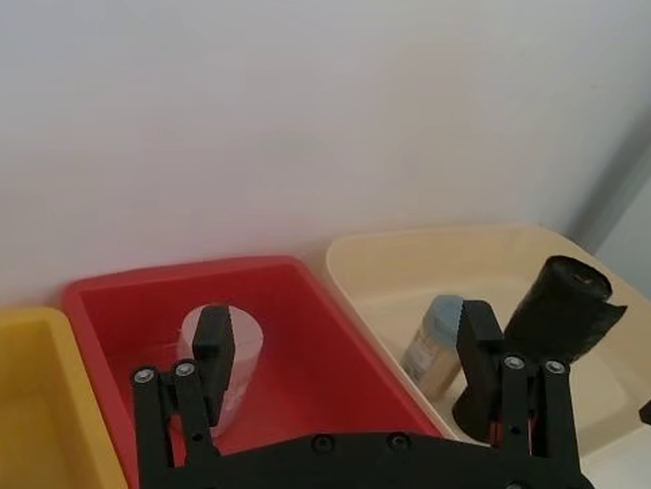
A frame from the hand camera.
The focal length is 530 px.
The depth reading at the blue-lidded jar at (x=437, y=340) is 414 mm.
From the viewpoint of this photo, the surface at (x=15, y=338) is 305 mm away.
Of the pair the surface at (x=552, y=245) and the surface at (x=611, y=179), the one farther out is the surface at (x=611, y=179).
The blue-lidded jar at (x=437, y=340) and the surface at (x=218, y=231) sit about 189 mm from each other.
